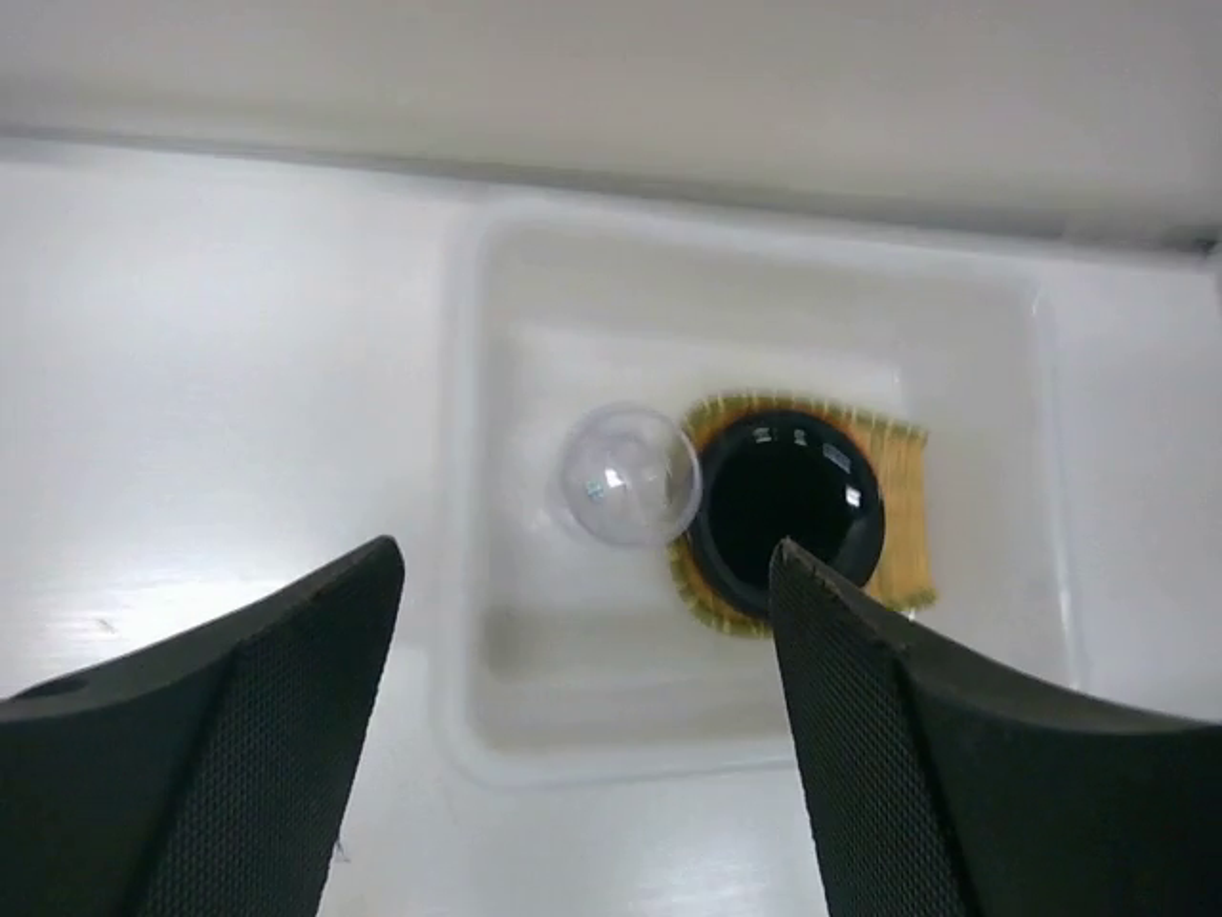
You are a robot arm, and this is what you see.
Question: If the gripper fingers can only open to 5 inches, is the cup too wide to fit between them?
Answer: No.

Question: which direction does the cup need to be dragged to reach the tray at (986, 512), right or left?
Answer: Right.

Question: Across the image, toward the tray at (986, 512), which way does the plate at (787, 501) need to go? Left or right?
Answer: Right.

